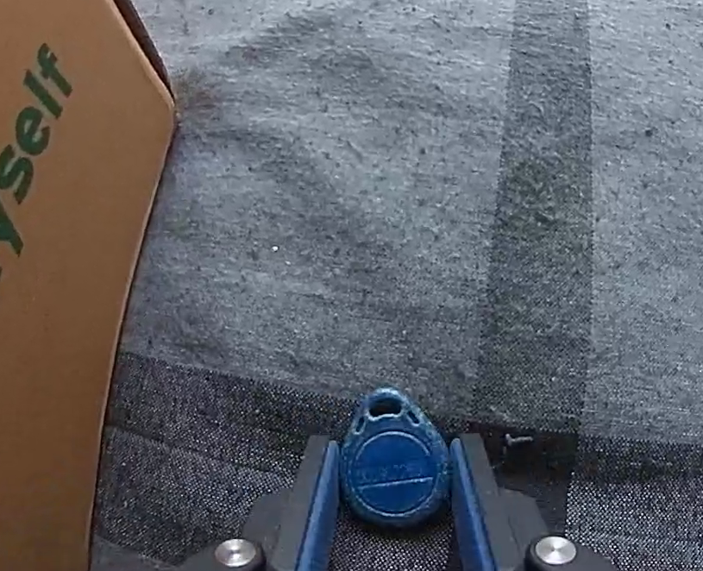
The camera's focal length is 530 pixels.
I'd like the distance from the camera to point column 699, row 102. Use a full sentence.
The estimated depth of point column 699, row 102 from the camera is 0.15 metres.
Distance of point column 191, row 289 relative to the grey checked bedspread at column 578, row 105? Reply in plain English.
Straight-line distance, the grey checked bedspread at column 578, row 105 to point column 191, row 289: 0.13 metres.
What depth does the camera see point column 149, row 109 at? Use a full sentence.
The range from the camera to point column 149, row 109 is 0.15 metres.
I'm trying to tell which is farther from the camera, point column 367, row 200 or the tiny dark screw at column 517, row 441. Use a full sentence.
Seen from the camera, of point column 367, row 200 and the tiny dark screw at column 517, row 441 the further one is point column 367, row 200.
